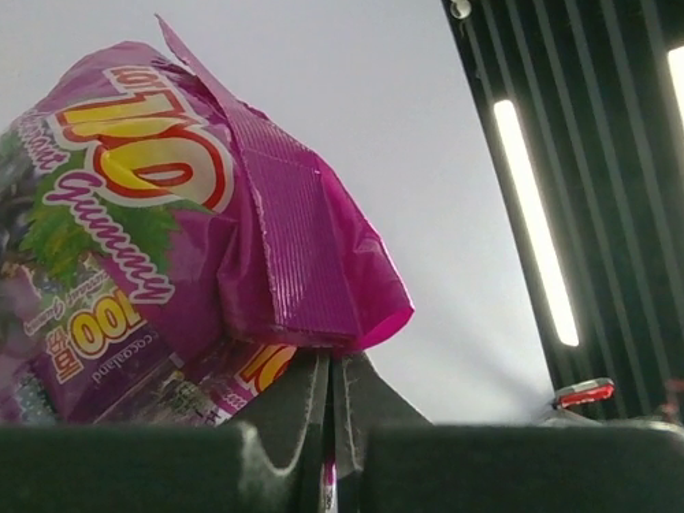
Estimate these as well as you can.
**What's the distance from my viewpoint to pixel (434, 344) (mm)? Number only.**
934

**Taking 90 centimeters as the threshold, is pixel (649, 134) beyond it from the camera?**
yes

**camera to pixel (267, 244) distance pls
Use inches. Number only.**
5.2

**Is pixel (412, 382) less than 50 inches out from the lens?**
yes

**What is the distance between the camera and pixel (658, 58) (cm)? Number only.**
187.7

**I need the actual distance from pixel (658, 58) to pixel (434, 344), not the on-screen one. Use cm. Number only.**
150.2

